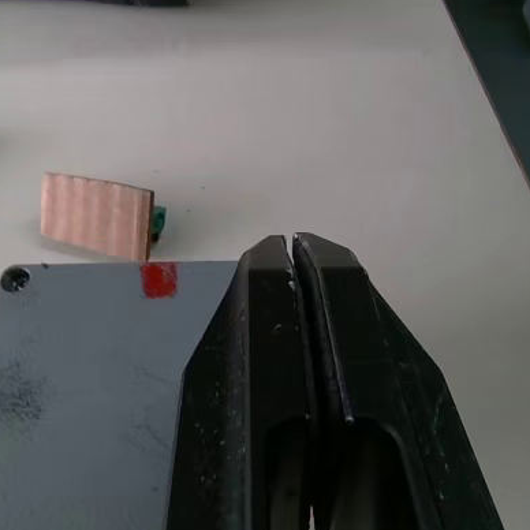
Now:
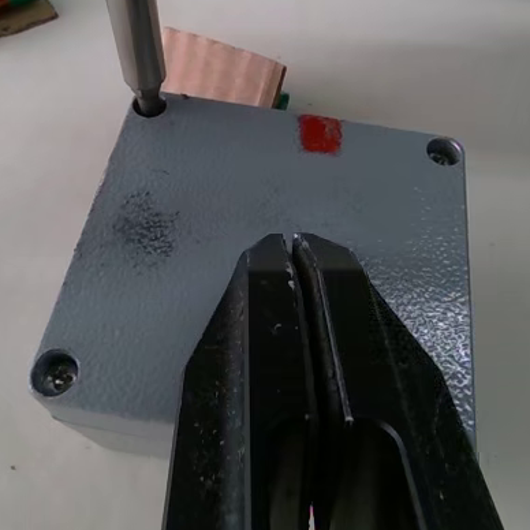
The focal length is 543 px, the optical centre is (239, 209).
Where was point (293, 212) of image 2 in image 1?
[135, 361]
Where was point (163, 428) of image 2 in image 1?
out of view
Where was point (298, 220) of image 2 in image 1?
[145, 366]
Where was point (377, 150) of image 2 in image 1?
[208, 286]
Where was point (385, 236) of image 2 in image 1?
hidden
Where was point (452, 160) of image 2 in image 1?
hidden
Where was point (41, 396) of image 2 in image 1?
out of view
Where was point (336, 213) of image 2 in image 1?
[172, 354]
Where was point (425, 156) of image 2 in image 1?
hidden
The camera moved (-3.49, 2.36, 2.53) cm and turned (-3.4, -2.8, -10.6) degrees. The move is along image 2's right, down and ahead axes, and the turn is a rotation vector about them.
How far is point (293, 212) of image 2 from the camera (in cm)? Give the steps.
In image 1: (135, 361)
Lens distortion: small
Without the rotation = (135, 361) rotated by (3.4, 2.8, 10.6) degrees = (141, 307)
Disparity in x = 141 - 293 = -152 px
Pixels from centre = 141 - 239 = -98 px
Depth = (focal length * move right - pixels from centre * move ahead) / disparity = (543 * (-3.49) - (-98) * 2.53) / (-152) = (-1895.07 - (-247.94)) / (-152) = -1647.13 / (-152) = 10.8 cm
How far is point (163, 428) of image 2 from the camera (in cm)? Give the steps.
In image 1: out of view, so can't triangulate
Estimated depth ~ 9.2 cm
